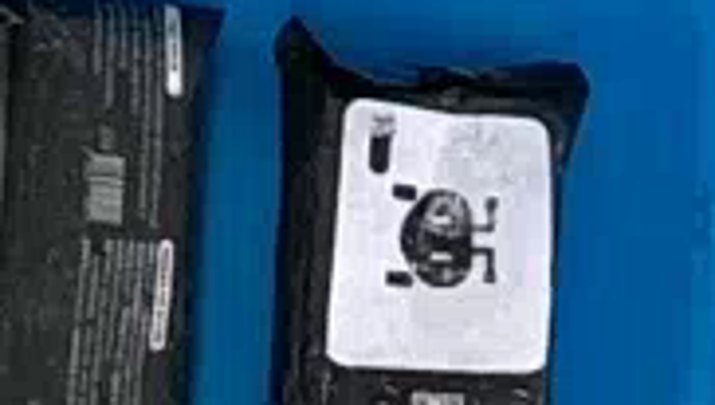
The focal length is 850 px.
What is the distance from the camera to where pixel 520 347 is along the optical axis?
0.220 m

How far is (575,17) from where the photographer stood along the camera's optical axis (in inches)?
8.81

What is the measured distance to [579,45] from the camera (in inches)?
9.05

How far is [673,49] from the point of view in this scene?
0.718ft

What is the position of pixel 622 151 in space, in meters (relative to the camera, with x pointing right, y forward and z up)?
(0.069, 0.227, 0.013)

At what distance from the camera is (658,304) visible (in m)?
0.217

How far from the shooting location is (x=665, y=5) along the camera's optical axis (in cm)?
21.8

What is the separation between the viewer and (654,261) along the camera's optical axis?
218 mm

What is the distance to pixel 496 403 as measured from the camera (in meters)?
0.217

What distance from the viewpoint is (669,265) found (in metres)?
0.215

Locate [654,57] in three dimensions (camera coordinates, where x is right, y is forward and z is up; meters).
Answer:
(0.075, 0.222, 0.037)

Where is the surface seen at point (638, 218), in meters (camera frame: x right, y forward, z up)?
(0.072, 0.222, -0.004)
